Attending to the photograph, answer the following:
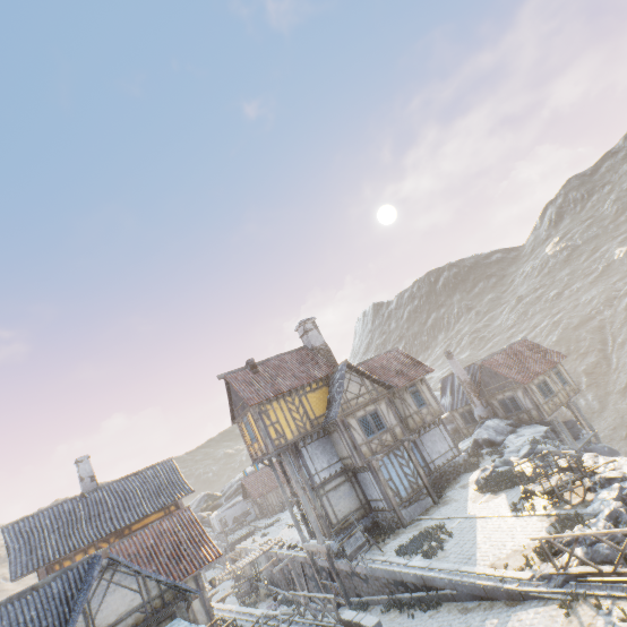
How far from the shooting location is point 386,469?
21803 millimetres

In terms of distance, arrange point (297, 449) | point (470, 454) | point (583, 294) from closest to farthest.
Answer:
point (297, 449), point (470, 454), point (583, 294)

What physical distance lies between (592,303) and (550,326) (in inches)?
289

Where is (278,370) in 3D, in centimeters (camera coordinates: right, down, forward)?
(-246, 410, 2510)

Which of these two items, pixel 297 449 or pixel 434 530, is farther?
pixel 297 449

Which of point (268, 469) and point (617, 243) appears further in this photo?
point (617, 243)

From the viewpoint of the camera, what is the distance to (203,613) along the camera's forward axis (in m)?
17.4

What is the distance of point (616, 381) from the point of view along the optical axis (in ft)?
154

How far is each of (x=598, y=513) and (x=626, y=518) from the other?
95 cm

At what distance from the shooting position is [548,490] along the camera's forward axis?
14116mm

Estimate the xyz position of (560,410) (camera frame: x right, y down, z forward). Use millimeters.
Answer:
(33338, 13307, 49404)

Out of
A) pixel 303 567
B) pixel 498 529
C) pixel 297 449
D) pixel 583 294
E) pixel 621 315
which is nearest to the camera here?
pixel 498 529

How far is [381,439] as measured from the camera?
2241cm

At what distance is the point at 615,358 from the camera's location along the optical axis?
5026 cm

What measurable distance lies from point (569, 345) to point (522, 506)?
54.4 m

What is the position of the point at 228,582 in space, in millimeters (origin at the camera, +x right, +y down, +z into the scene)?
(-9732, 30582, 39598)

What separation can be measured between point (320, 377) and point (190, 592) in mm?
13771

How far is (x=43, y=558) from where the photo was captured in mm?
18884

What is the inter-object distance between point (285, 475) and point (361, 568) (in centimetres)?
787

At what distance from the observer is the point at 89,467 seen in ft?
79.2

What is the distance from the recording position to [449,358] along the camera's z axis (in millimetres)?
33740

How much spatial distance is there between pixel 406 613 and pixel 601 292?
72186mm
